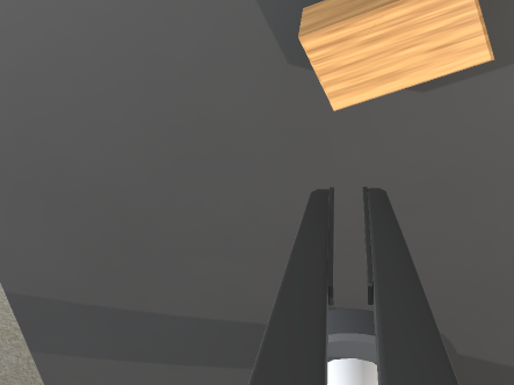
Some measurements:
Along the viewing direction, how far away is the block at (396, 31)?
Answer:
About 20.4 centimeters.
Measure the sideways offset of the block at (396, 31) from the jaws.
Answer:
Right by 1.9 centimeters.
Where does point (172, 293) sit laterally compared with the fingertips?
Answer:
Left by 10.2 centimeters.
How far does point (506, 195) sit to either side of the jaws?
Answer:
Right by 8.5 centimeters.
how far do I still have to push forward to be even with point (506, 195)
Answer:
About 12.9 centimeters.
